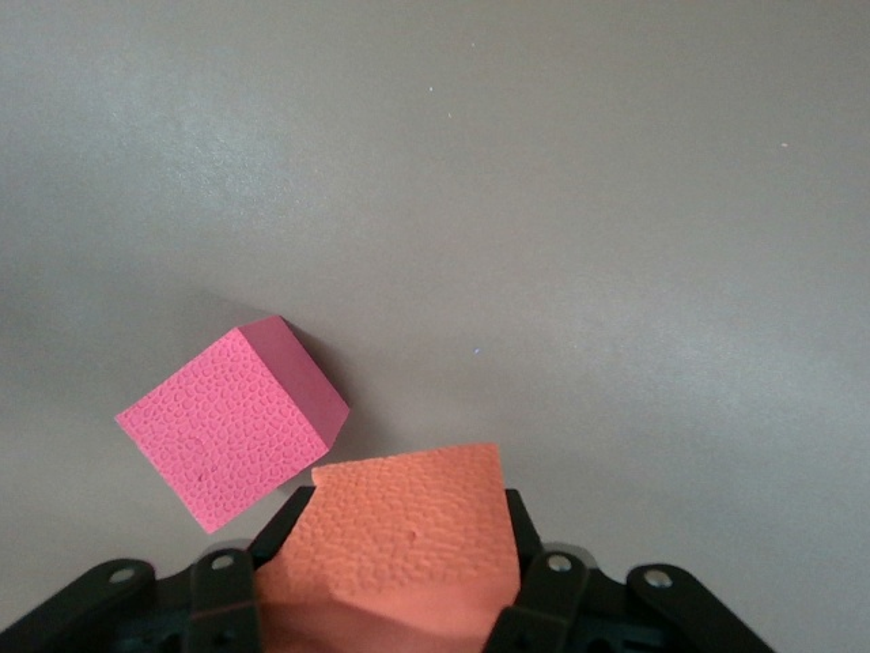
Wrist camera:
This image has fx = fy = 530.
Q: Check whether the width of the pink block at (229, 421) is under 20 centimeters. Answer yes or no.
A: yes
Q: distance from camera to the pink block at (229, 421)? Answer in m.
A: about 0.202 meters
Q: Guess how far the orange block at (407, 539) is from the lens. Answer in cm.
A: about 11.5 centimeters
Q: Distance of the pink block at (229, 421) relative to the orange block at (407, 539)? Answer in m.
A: about 0.115 meters
